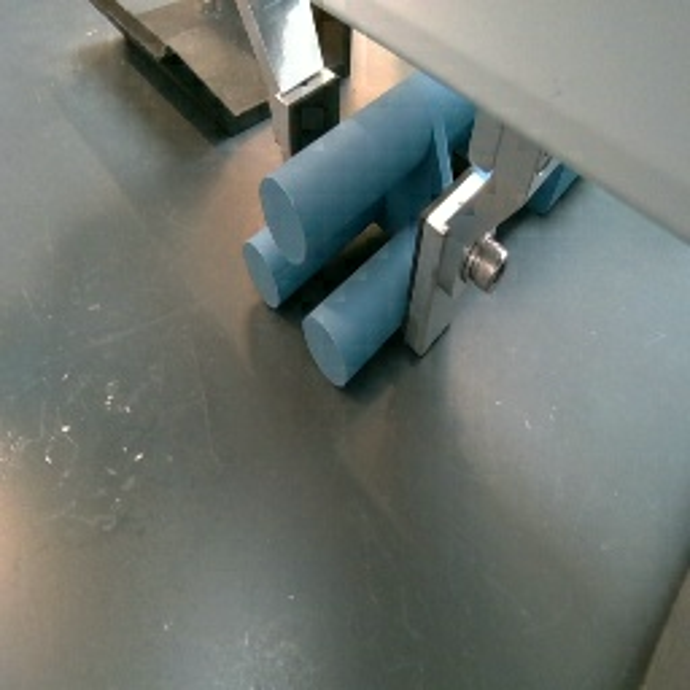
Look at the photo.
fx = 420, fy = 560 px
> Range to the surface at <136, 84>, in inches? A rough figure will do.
9 inches.
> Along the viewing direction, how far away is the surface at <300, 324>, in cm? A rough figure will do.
14 centimetres.
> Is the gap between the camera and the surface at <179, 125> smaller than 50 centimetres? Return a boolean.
True
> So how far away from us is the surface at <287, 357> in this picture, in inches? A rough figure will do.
5 inches.
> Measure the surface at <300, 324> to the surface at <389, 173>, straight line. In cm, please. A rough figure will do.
5 centimetres.
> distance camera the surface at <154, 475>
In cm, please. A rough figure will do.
11 centimetres.
